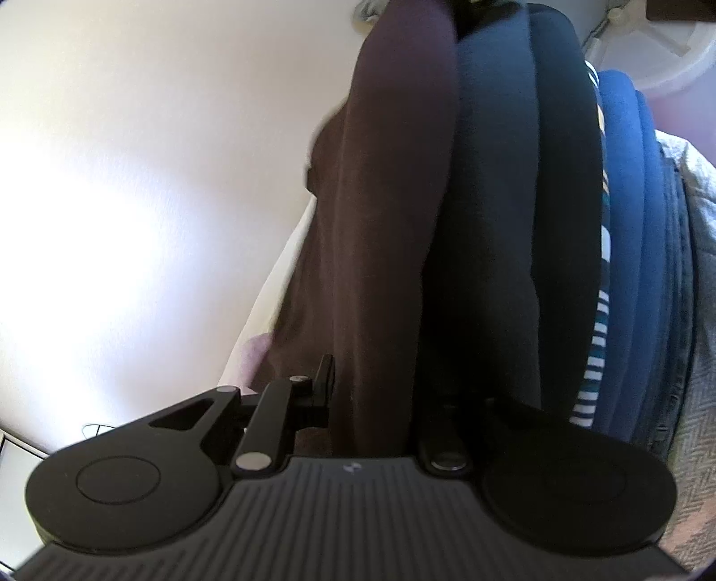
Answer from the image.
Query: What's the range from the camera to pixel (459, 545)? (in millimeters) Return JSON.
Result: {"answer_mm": 39}
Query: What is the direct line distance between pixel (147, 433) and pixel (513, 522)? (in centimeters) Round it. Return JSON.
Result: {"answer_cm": 8}
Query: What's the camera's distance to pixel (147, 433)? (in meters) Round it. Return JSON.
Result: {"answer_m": 0.06}
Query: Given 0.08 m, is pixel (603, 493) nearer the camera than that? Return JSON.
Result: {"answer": true}
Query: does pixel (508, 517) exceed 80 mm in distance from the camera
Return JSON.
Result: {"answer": false}
